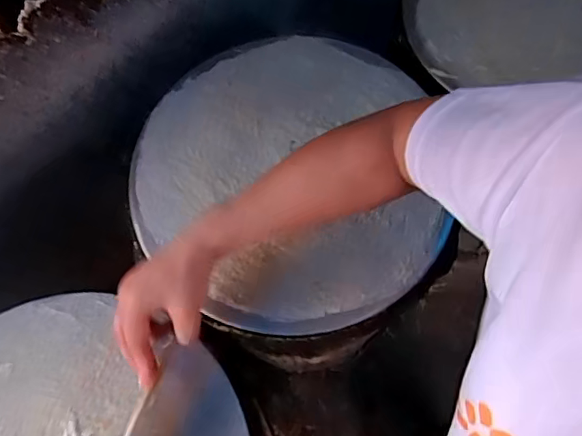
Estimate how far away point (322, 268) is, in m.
0.57
